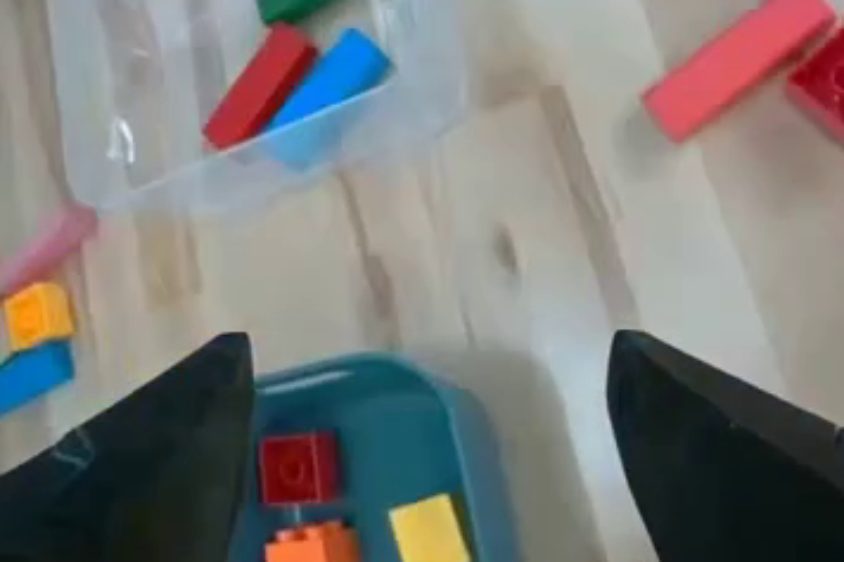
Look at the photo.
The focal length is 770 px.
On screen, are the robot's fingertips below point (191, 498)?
no
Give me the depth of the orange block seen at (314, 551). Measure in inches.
13.5
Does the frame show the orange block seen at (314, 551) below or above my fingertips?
below
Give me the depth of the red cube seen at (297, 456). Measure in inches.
14.5
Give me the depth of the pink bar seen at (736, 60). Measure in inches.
12.3
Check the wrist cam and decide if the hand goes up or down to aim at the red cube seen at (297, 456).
down
